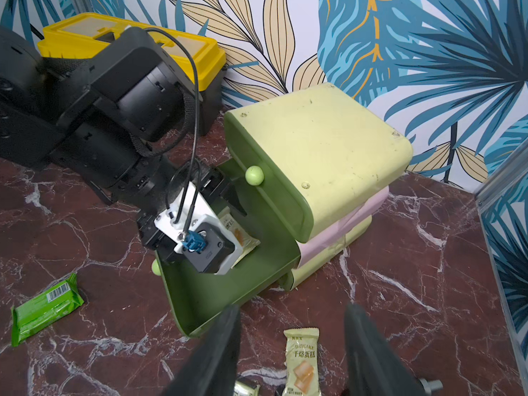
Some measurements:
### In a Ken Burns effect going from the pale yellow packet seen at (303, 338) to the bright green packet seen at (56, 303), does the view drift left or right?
left

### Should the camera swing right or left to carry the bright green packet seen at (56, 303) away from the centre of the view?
right

